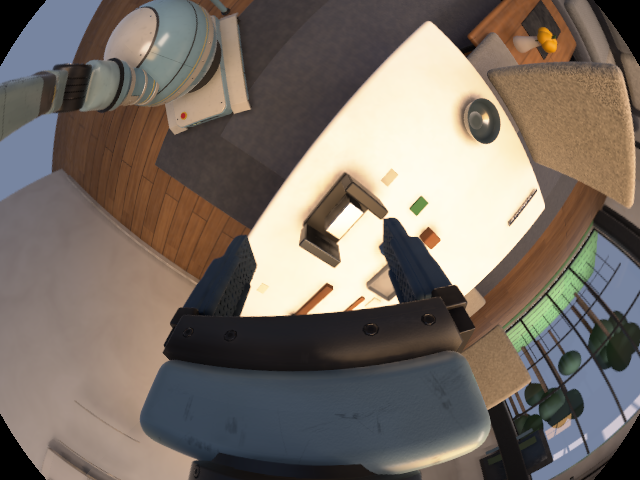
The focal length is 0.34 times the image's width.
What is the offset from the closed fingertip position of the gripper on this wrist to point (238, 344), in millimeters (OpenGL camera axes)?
(-22, -29, 96)

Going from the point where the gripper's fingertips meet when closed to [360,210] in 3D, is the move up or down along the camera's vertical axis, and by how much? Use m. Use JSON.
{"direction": "up", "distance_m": 0.075}

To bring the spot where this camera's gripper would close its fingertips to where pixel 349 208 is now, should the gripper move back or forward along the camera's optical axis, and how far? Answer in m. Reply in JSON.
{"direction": "forward", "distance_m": 0.374}

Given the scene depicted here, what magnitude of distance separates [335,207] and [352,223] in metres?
0.075

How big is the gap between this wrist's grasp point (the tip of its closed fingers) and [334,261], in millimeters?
425

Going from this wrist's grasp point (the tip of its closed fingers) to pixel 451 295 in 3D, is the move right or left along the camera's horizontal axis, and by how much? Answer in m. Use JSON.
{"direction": "right", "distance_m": 0.053}

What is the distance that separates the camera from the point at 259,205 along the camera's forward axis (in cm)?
140.9

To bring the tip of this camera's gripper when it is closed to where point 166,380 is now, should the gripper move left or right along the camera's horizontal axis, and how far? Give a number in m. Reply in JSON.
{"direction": "left", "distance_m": 0.042}

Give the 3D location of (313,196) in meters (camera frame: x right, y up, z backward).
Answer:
(-0.019, 0.129, -0.641)

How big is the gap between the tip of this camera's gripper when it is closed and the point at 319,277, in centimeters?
65.1

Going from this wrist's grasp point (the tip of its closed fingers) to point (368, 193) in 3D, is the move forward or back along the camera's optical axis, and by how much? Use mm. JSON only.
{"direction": "forward", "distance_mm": 340}

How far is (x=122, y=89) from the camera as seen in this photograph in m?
0.352

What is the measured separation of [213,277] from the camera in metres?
0.107

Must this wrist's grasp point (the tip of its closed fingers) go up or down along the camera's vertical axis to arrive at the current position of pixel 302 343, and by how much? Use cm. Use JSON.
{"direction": "down", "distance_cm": 2.7}

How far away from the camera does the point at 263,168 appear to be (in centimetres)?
128.7

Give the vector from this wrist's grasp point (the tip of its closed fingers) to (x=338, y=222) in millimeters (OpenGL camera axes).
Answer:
(49, 46, -392)

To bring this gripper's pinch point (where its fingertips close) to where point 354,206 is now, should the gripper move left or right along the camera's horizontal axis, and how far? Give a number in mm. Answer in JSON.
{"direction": "right", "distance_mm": 87}

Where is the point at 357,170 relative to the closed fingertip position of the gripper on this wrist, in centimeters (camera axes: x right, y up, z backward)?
(11.0, 20.2, -44.8)

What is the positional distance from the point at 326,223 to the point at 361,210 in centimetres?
10.1

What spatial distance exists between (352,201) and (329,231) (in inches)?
3.78
